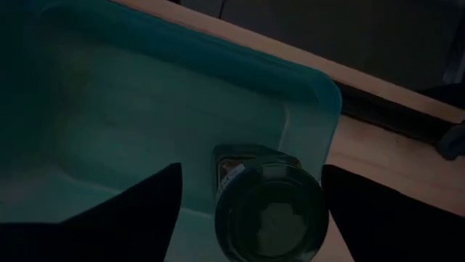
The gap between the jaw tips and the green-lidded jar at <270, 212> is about 0.9 inches.
